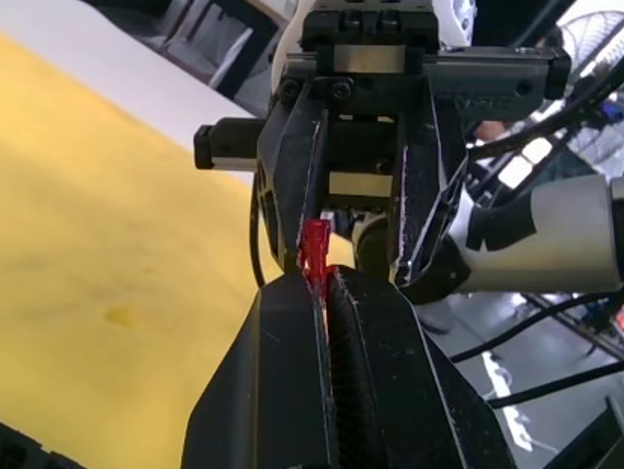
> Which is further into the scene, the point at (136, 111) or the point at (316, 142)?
the point at (136, 111)
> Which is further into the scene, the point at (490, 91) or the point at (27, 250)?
the point at (27, 250)
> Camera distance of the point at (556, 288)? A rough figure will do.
around 370 millimeters
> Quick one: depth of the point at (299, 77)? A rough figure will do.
around 172 millimeters
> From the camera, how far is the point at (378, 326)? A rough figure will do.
around 75 millimeters
